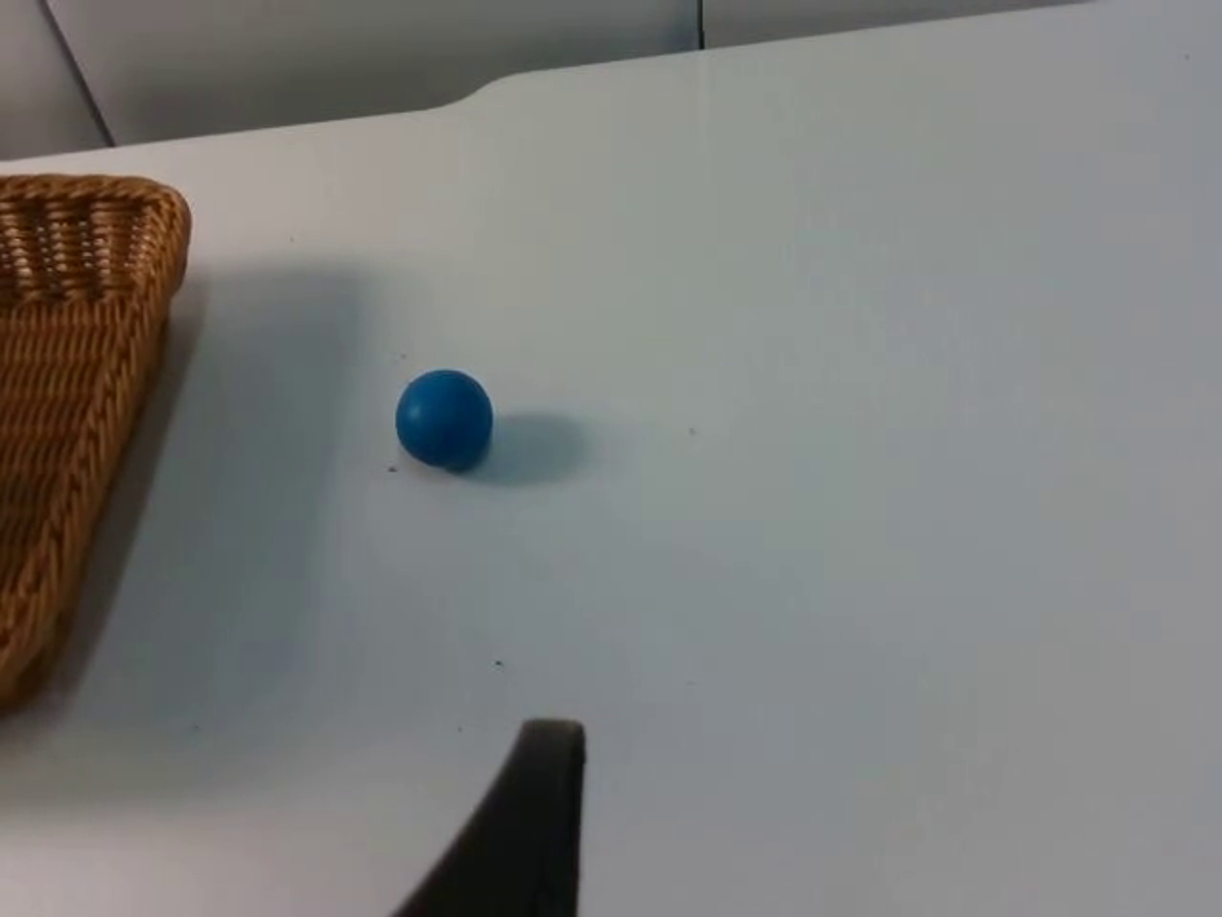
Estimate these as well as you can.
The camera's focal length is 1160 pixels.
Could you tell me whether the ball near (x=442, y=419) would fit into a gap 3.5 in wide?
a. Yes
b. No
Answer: a
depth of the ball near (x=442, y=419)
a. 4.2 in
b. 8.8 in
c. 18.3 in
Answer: c
